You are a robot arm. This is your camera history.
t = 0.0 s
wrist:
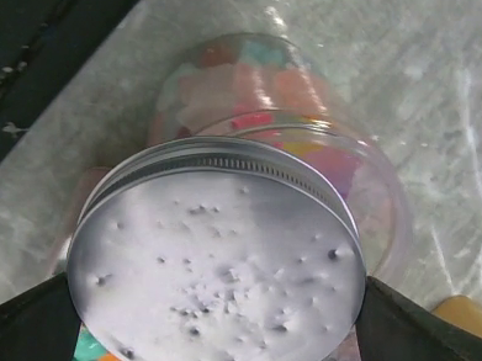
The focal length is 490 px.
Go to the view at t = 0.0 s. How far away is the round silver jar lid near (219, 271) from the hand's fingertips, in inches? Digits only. 0.6
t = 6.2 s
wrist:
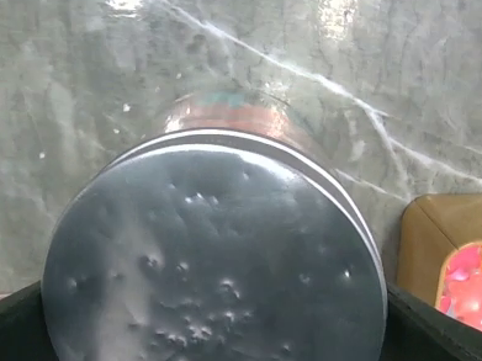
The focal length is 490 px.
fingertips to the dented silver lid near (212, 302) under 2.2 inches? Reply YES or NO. YES
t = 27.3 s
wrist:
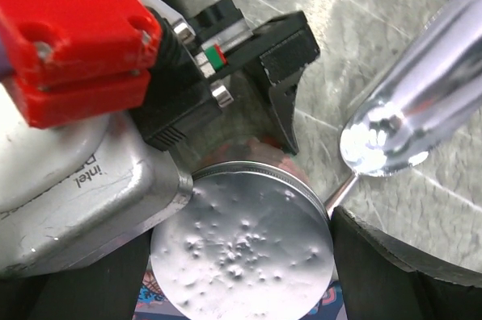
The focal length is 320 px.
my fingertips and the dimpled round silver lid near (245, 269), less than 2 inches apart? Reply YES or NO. YES
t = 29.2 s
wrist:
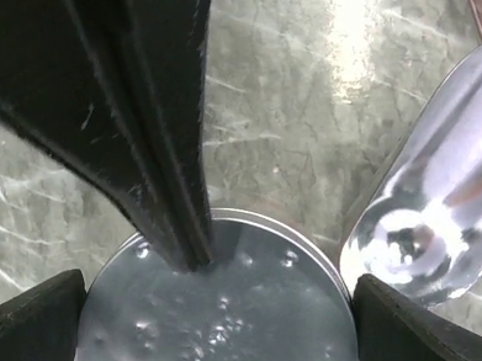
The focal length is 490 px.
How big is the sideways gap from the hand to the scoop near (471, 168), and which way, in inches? right by 3.5
